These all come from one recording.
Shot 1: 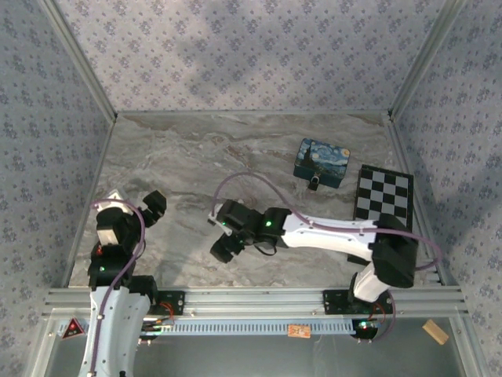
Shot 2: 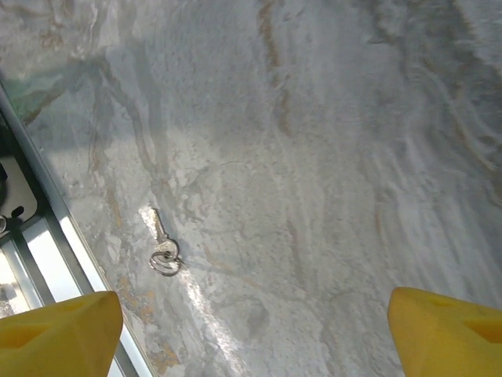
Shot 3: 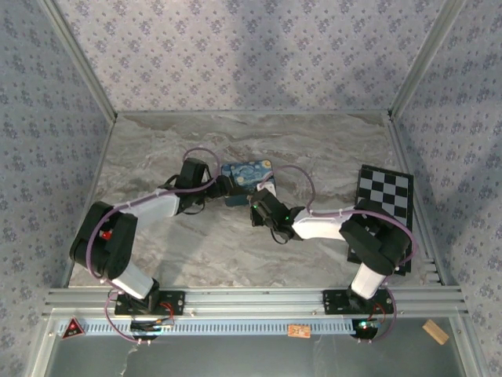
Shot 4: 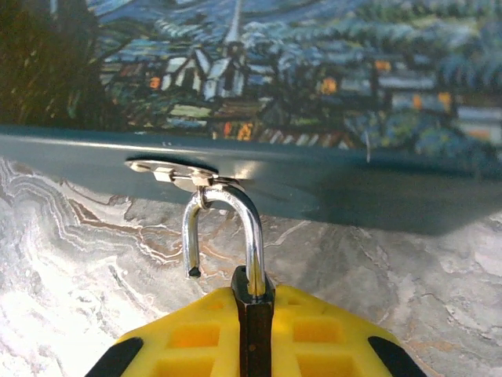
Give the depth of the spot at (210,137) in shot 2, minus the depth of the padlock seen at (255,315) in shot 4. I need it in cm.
14.5 cm
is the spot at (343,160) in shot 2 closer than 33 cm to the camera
yes
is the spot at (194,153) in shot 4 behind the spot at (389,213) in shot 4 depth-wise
no
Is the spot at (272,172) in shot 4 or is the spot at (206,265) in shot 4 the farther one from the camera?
the spot at (206,265) in shot 4
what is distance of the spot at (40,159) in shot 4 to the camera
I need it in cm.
9.0 cm
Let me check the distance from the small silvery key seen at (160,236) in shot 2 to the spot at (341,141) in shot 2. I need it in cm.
14.3 cm
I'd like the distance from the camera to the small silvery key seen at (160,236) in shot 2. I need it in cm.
21.7 cm
